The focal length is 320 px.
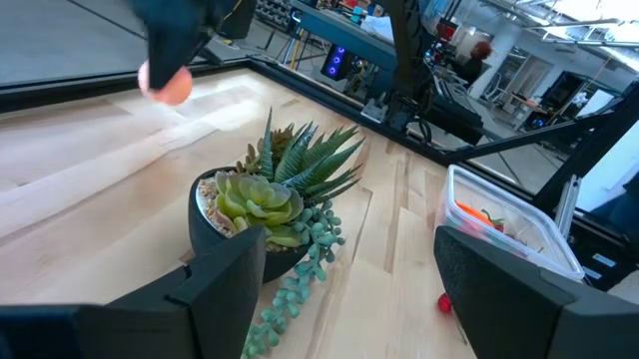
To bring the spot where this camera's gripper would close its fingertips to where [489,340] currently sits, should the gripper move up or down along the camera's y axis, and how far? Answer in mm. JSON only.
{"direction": "down", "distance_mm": 20}

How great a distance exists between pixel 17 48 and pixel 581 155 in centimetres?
264.8

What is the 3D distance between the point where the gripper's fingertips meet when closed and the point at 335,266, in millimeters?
208

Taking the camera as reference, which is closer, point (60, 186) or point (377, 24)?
point (60, 186)

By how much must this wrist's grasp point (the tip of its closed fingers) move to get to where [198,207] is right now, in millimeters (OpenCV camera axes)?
(-94, -2, 109)

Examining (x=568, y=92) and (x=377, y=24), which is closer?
(x=377, y=24)

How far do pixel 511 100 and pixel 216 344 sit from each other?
178.39 inches

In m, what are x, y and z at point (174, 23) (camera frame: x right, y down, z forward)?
(-0.127, -0.136, 0.274)

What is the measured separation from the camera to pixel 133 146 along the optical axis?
0.337 metres

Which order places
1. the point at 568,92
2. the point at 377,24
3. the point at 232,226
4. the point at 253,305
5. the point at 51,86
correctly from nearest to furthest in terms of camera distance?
1. the point at 253,305
2. the point at 232,226
3. the point at 51,86
4. the point at 377,24
5. the point at 568,92

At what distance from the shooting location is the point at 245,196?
21.4 centimetres

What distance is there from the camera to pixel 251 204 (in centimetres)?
20.7

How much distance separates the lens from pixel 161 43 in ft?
0.936

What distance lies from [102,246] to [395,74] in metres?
0.590

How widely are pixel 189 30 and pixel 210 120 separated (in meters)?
0.180

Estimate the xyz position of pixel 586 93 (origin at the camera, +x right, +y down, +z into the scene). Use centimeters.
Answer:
(290.0, -98.3, 351.0)

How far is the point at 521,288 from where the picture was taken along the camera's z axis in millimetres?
67

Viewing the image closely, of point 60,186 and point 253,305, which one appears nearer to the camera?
point 253,305

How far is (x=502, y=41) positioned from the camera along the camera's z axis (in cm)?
372.0

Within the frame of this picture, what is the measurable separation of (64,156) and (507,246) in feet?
1.515

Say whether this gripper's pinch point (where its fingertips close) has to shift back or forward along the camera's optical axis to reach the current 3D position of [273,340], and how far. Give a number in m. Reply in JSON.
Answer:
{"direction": "forward", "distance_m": 0.107}

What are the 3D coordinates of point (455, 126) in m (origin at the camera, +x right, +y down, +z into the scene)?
(0.360, -0.153, 0.870)

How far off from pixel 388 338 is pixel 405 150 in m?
0.461

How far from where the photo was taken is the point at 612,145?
1.903ft

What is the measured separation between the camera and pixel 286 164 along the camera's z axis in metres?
0.241

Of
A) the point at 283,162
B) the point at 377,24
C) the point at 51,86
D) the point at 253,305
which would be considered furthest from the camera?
the point at 377,24

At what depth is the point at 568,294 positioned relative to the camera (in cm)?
6.2
